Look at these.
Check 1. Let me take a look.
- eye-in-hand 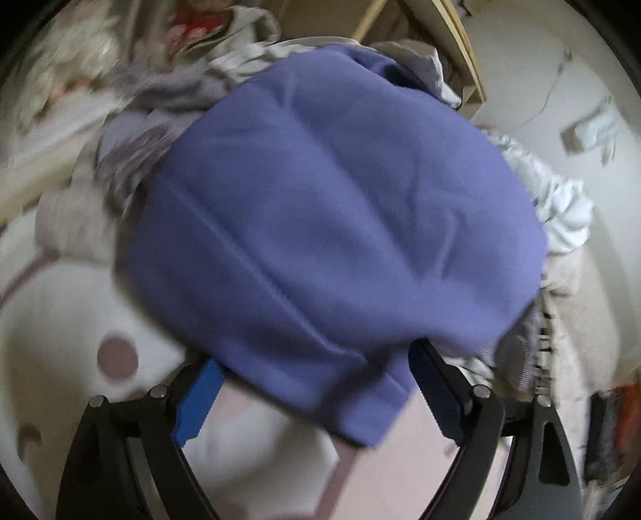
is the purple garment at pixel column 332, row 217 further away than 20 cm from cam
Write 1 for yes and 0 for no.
0

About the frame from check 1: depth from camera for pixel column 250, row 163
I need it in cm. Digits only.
8.6

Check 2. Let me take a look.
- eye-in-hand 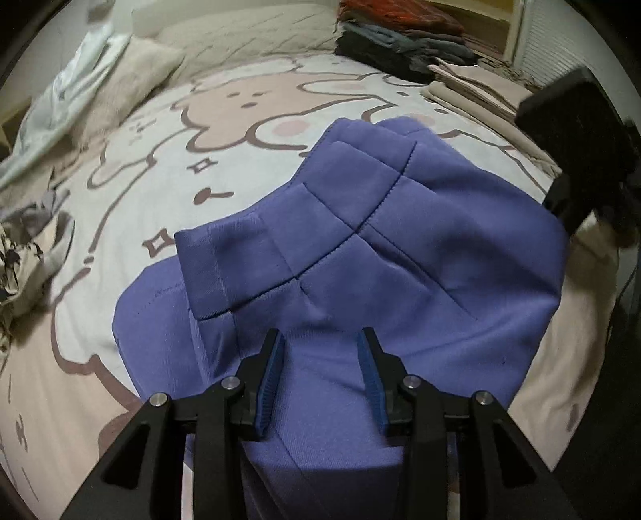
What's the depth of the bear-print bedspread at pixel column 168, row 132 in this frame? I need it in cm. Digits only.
27.5

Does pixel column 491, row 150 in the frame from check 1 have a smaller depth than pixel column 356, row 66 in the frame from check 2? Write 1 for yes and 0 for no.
1

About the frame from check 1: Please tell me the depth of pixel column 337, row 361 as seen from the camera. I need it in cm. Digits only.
10.6

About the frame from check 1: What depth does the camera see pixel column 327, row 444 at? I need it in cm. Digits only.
10.7

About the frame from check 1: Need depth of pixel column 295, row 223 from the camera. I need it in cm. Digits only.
9.1

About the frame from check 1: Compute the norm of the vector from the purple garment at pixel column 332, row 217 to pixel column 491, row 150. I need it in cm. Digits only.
11.9

